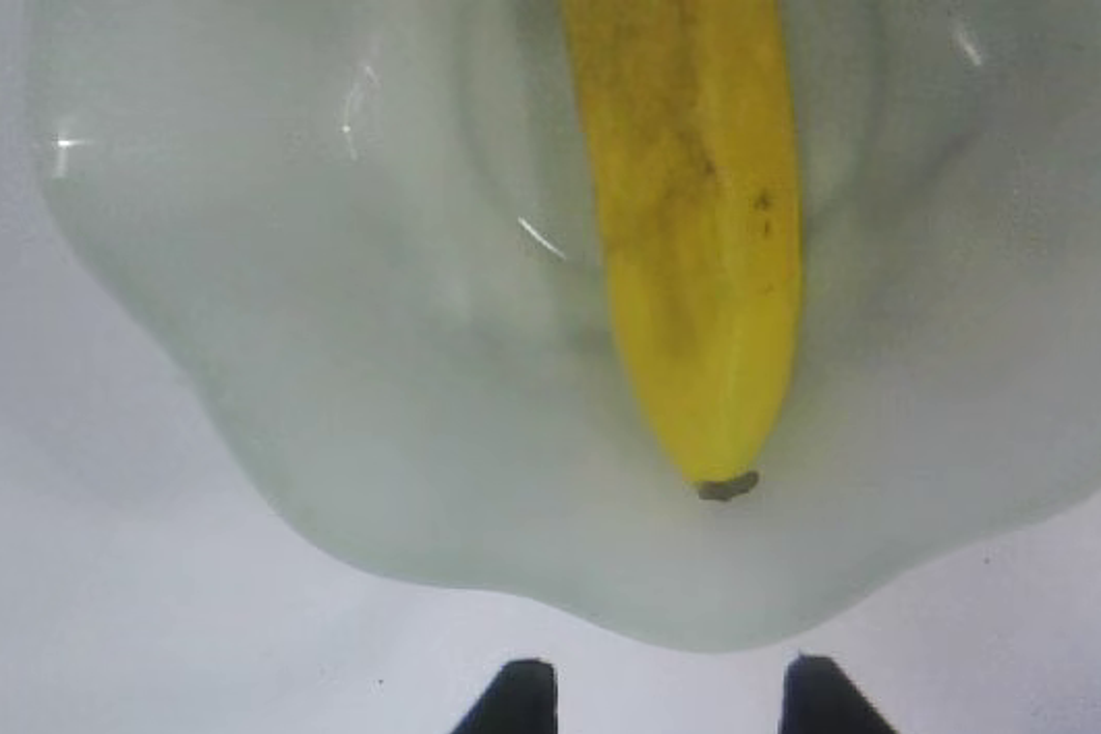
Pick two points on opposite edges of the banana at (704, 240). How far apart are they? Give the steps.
True span ≈ 3.7 cm
Endpoints: (604, 256), (798, 226)
Span in the image = √((798 − 604)² + (256 − 226)²) = 196 px
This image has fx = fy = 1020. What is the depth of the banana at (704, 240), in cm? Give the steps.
Distance from the camera = focal length × true span / span in the image = 1020 × 3.7 / 196 = 19.3 cm
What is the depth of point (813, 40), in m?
0.216
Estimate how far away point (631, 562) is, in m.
0.234
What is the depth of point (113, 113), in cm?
22.2
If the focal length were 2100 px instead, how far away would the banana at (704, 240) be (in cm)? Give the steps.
Distance from the camera = focal length × true span / span in the image = 2100 × 3.7 / 196 = 39.6 cm
